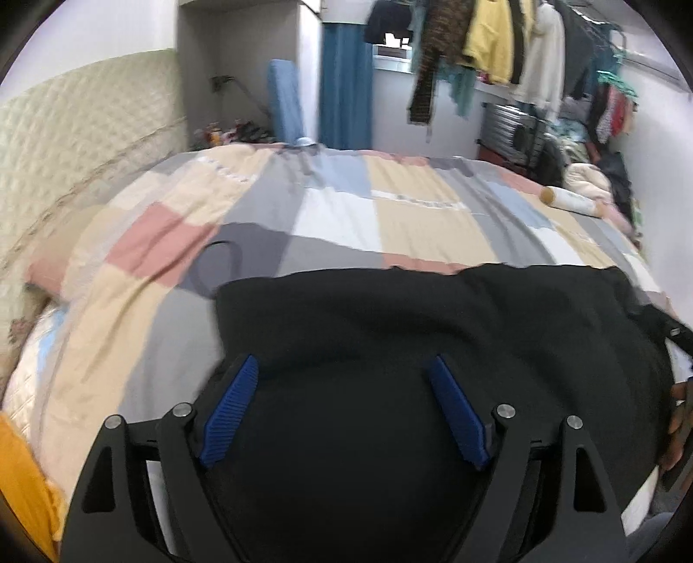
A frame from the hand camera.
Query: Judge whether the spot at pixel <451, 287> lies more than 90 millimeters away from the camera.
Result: yes
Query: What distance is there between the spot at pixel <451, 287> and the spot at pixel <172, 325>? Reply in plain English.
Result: Going straight from the spot at pixel <451, 287> to the spot at pixel <172, 325> covers 327 millimeters.
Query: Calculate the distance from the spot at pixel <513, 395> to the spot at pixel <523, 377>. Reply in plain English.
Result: The spot at pixel <513, 395> and the spot at pixel <523, 377> are 14 millimeters apart.
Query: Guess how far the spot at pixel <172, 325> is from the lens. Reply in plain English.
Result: The spot at pixel <172, 325> appears at a camera distance of 294 millimeters.
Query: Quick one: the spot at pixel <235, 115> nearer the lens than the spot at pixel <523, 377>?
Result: no
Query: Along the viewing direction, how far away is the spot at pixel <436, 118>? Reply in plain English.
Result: The spot at pixel <436, 118> lies at roughly 1784 millimeters from the camera.
